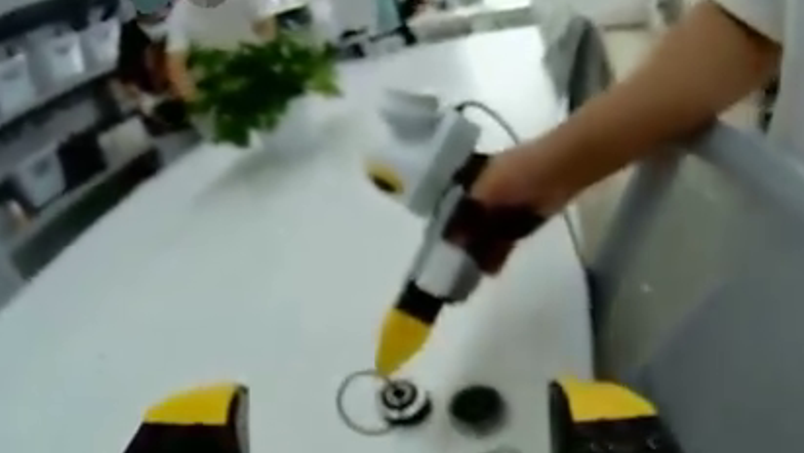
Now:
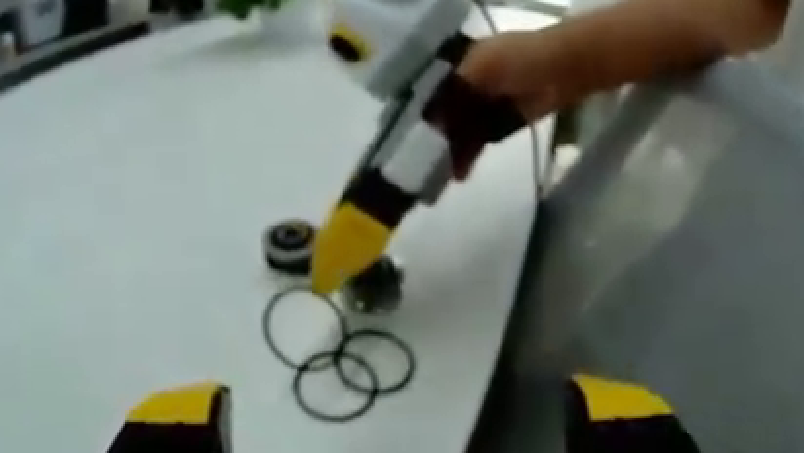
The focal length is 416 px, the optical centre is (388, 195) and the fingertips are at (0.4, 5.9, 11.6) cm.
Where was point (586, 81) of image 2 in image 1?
[591, 173]
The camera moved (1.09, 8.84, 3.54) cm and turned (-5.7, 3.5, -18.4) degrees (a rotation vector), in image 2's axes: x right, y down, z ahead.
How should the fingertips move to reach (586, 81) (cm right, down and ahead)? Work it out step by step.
In image 1: (591, 173)
Lens distortion: too large to triangulate
Estimated depth ~ 24.3 cm
Right of the camera ~ 12.9 cm
Down from the camera ~ -7.5 cm
From the fingertips = (right, down, depth) - fingertips = (12.9, -7.5, 24.3) - (0.4, 5.9, 11.6) = (12.5, -13.4, 12.7) cm
Between the fingers? no
